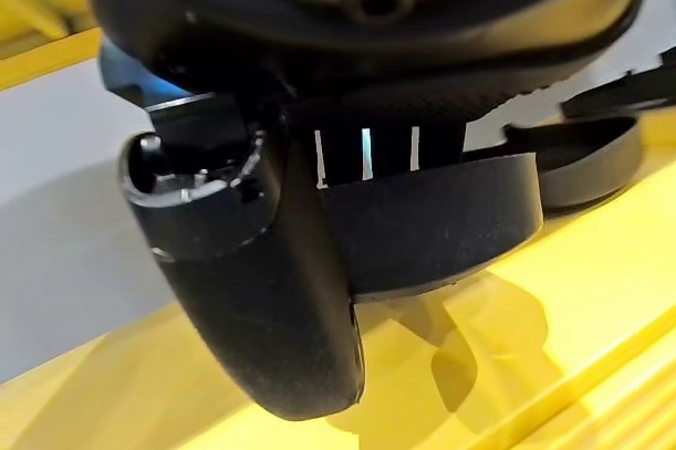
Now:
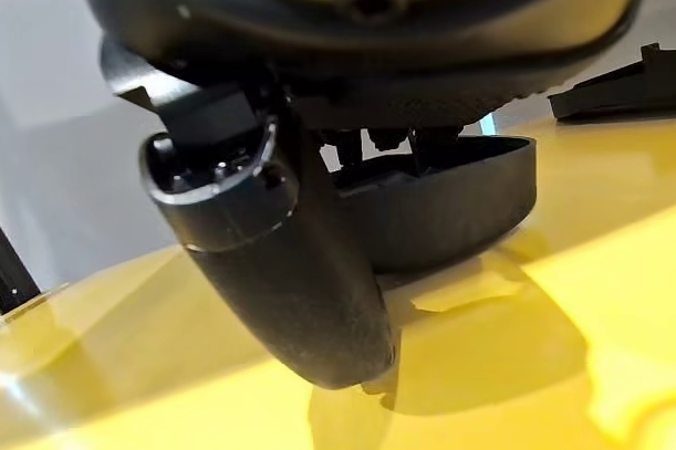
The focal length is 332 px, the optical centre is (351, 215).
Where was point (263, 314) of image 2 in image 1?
on the gripper
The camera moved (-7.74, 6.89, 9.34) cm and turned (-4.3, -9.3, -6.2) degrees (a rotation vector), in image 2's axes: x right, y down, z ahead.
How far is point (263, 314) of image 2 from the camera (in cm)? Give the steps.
Same point in image 1: it moves with the camera, so can't triangulate
Estimated depth ≈ 6.3 cm
